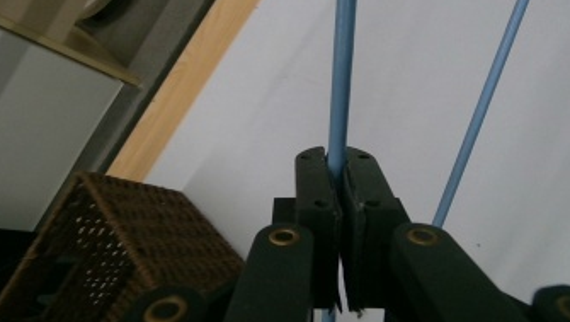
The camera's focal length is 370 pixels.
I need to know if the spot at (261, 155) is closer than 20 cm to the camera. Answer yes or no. No.
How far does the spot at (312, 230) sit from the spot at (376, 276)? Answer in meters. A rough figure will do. 0.02 m.
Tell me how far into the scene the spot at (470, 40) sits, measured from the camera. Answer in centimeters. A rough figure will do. 29 cm.
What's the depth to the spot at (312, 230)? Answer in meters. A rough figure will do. 0.08 m.
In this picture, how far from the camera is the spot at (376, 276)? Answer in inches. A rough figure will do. 3 in.
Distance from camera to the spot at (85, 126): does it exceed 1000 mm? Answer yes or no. Yes.
